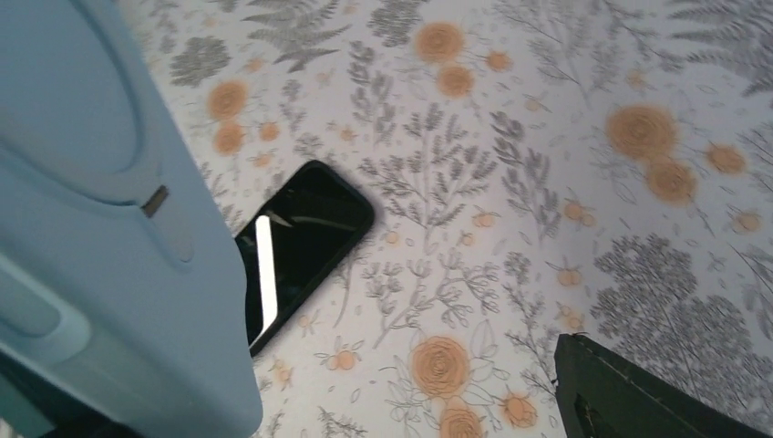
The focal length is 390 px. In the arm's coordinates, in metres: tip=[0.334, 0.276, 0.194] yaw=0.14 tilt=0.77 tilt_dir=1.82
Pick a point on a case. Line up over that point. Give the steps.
Case: at (100, 210)
Spot straight below the gripper: (429, 355)
Error right in the picture ≈ -0.046 m
Error up in the picture ≈ 0.025 m
Picture right, in the arm's axes = (cos(yaw), sin(yaw)) = (cos(0.14), sin(0.14)) = (0.990, 0.140)
Picture up, in the arm's axes = (-sin(yaw), cos(yaw)) = (-0.140, 0.990)
Move = error right · picture right + error up · picture up = -0.046 · (0.990, 0.140) + 0.025 · (-0.140, 0.990) = (-0.049, 0.018) m
Target = tip + move = (0.334, 0.276) + (-0.049, 0.018) = (0.285, 0.294) m
Distance to move = √((-0.049)² + 0.018²) = 0.052 m
Already lined up (within 0.02 m)? 0.052 ≥ 0.02, so no
